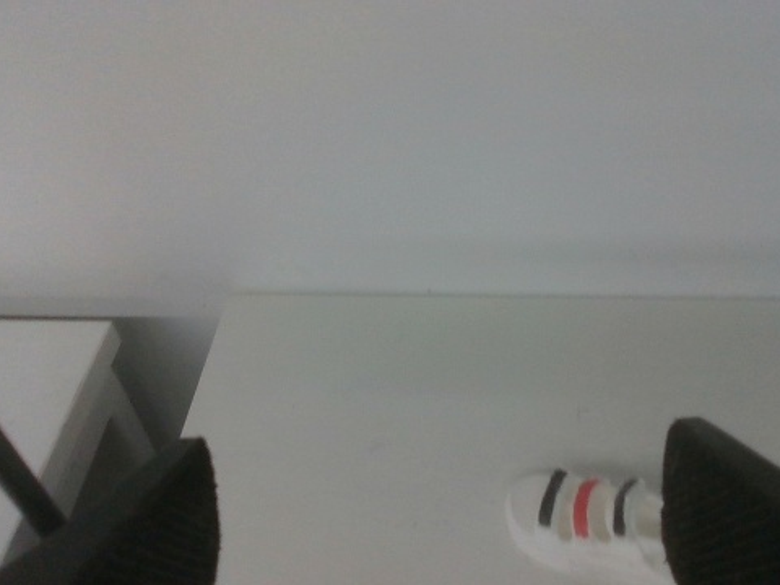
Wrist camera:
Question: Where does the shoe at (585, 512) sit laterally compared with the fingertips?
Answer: Right 0.10 m

